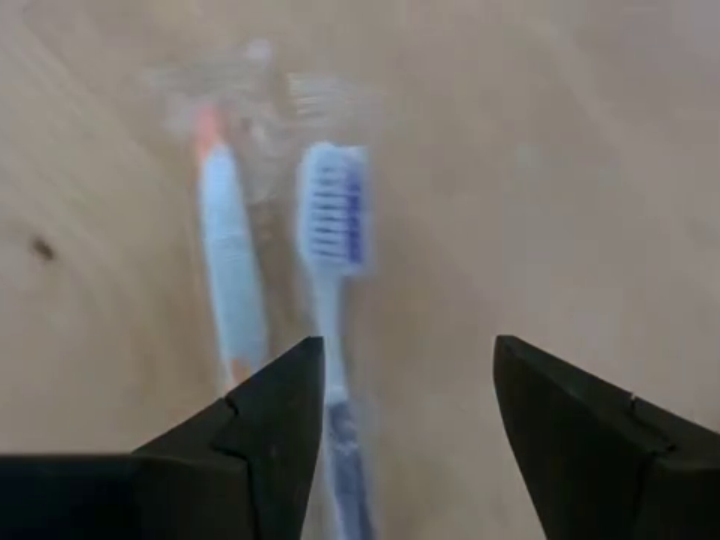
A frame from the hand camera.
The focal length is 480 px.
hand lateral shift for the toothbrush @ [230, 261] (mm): left: 42
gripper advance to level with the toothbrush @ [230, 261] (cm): 1.3
